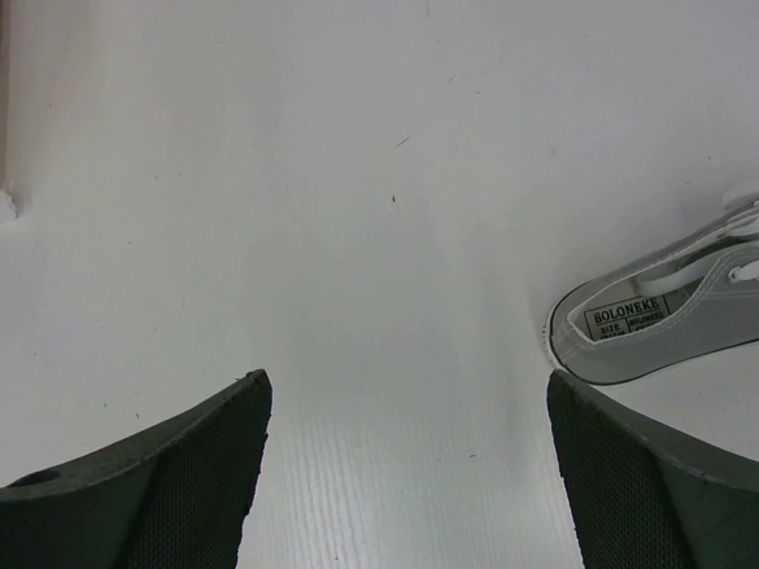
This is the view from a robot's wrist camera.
- Is the grey sneaker at 742,281 to the gripper's left or to its right? Tell me briefly.
- With the gripper as reference, the grey sneaker at 742,281 sits to the right.
- The grey sneaker at 742,281 — depth in centimetres? Tell me briefly.
- Seen from the camera, the grey sneaker at 742,281 lies at a depth of 26.3 cm.
